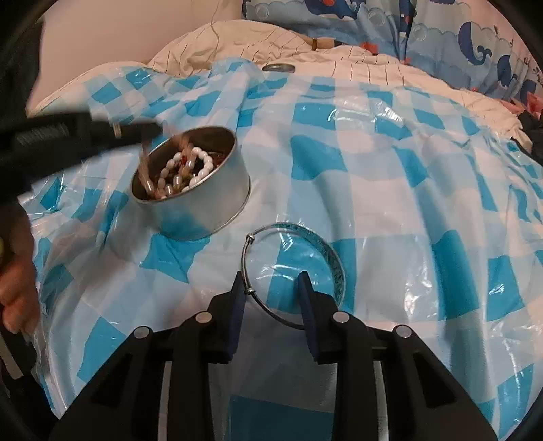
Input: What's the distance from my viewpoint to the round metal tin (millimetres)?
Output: 136
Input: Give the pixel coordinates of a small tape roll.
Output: not in this picture
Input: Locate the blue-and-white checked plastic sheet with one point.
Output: (x=390, y=176)
